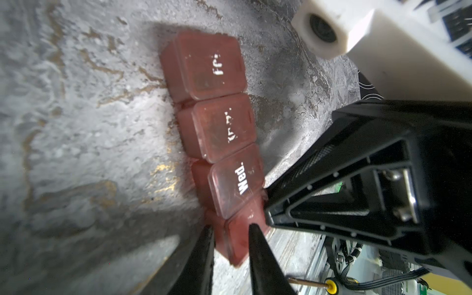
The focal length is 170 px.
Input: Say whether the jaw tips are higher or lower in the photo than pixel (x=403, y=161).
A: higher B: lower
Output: B
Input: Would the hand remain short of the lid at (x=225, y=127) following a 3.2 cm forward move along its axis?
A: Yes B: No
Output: B
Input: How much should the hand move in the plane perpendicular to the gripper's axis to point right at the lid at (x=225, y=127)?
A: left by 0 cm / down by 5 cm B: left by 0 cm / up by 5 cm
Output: B
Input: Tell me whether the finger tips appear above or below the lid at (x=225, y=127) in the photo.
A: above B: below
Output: B
